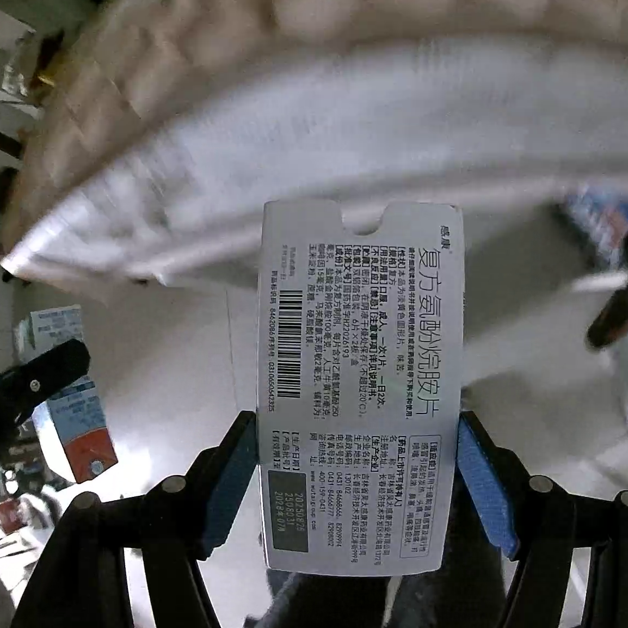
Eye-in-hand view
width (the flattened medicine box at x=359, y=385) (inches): 2.9
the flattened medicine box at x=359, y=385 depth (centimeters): 11.8
